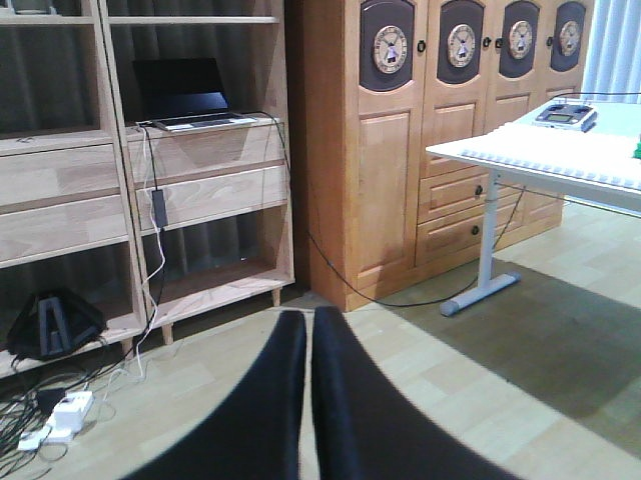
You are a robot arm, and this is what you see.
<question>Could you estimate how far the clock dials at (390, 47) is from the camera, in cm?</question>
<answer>173.0 cm or so.</answer>
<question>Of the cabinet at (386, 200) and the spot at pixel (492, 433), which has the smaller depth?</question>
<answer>The spot at pixel (492, 433) is nearer.</answer>
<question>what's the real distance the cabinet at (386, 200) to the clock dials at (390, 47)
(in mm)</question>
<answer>563 mm</answer>
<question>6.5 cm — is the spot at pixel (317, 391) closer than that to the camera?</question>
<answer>no</answer>
